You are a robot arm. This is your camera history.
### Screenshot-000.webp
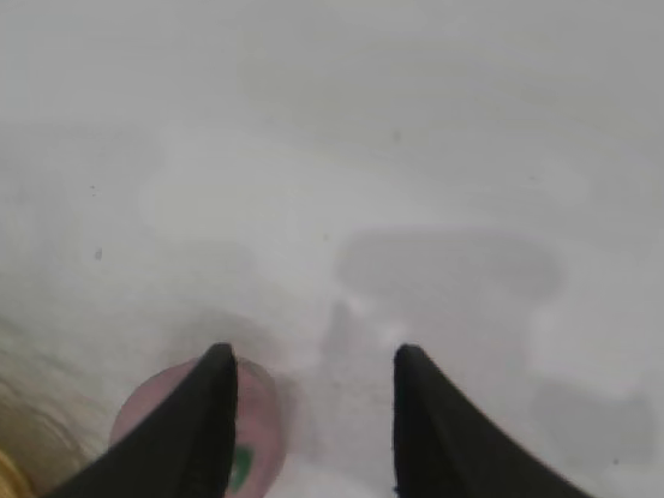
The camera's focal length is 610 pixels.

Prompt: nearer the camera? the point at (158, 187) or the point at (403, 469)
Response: the point at (403, 469)

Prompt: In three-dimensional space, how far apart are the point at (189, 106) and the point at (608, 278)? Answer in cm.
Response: about 19.3 cm

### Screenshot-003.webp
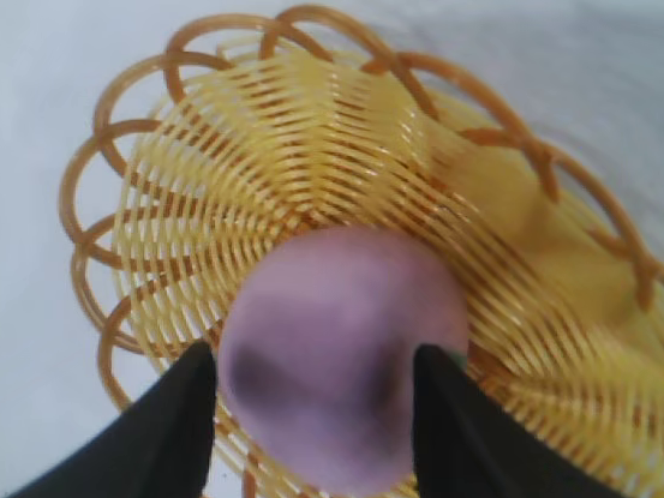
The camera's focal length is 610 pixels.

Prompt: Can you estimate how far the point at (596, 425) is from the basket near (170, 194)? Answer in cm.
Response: about 12.1 cm

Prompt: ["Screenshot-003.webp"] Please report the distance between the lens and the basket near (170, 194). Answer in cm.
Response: about 16.7 cm

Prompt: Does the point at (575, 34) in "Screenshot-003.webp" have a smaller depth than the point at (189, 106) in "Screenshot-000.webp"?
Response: yes

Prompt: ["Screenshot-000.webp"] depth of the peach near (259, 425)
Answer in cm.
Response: about 23.4 cm

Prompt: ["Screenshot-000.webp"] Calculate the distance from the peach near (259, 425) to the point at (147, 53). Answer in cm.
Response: about 18.0 cm

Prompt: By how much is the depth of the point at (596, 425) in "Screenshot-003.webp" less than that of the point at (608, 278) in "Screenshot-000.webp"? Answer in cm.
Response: 9.5 cm

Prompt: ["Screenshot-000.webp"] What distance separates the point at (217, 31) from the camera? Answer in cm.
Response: about 28.5 cm

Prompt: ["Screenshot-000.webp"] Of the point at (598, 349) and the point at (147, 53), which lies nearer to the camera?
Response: the point at (598, 349)

